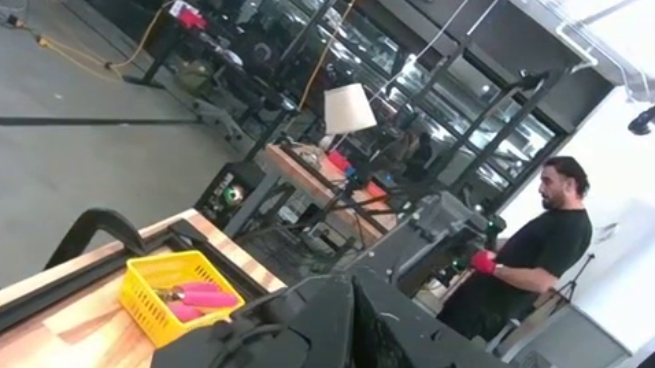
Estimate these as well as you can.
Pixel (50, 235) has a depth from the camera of 7 feet.
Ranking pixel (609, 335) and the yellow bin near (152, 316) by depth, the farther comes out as pixel (609, 335).
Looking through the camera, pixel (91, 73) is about 13 feet away.
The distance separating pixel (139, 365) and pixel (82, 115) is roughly 11 feet.
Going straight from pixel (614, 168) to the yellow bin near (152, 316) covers 14 feet.
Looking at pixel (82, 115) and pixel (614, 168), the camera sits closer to pixel (82, 115).
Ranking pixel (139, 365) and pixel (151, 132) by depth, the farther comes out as pixel (151, 132).
